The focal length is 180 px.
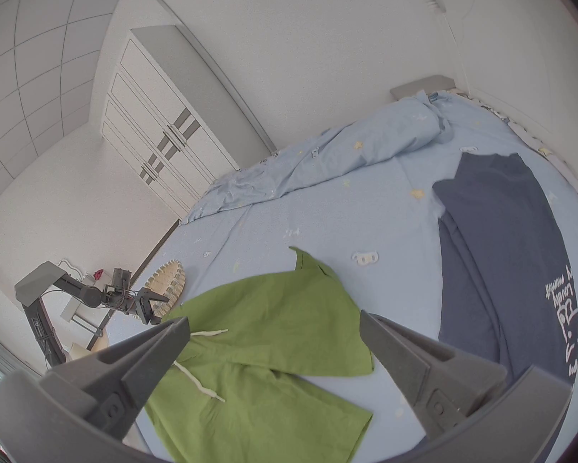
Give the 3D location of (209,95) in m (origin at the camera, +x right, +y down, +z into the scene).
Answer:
(-0.625, -1.106, 1.201)

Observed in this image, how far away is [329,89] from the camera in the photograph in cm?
119.7

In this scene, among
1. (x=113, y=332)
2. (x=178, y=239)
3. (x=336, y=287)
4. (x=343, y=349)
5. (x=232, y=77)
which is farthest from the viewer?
(x=232, y=77)

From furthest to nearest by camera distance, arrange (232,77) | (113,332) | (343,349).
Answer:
(232,77)
(113,332)
(343,349)

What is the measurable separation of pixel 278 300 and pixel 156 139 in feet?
6.179

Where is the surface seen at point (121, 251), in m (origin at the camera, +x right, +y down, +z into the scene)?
(-2.577, 0.330, 2.181)

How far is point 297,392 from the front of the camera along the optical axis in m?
0.213

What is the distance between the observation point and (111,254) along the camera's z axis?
2067 mm

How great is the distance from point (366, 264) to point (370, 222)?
0.110m

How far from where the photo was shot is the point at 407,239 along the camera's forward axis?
0.319 m

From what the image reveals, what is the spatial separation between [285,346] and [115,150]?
2856 millimetres

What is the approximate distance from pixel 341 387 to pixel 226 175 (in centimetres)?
149.7

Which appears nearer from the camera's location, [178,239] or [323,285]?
[323,285]

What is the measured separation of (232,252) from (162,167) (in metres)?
1.726

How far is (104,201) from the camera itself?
1.929m

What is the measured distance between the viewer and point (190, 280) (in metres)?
0.625

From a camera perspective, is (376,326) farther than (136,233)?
No

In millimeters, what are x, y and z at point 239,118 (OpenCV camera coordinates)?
(-427, -1015, 1462)

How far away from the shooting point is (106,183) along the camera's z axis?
1.918 metres

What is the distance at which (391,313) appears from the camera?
251 millimetres

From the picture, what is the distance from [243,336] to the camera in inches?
13.03

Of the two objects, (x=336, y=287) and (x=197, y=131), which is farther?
(x=197, y=131)

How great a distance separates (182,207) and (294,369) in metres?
2.379
